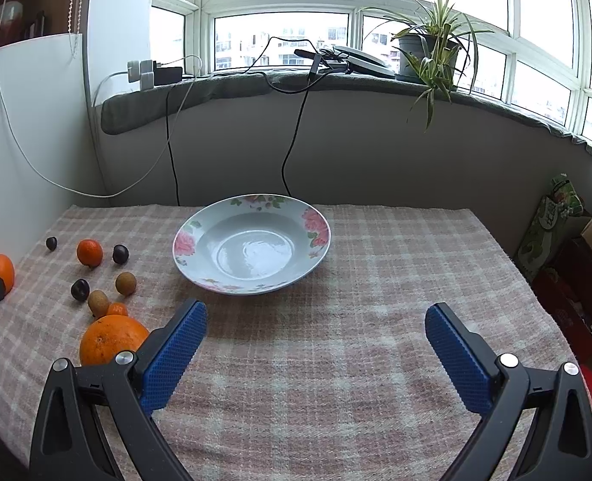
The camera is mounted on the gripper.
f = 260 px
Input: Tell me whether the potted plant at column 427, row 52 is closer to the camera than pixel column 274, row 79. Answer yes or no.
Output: Yes
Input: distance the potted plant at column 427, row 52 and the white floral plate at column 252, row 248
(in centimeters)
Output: It comes to 39.6 cm.
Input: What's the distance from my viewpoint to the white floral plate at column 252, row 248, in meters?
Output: The white floral plate at column 252, row 248 sits about 0.314 m away.
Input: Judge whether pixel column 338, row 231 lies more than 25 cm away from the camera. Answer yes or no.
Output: Yes
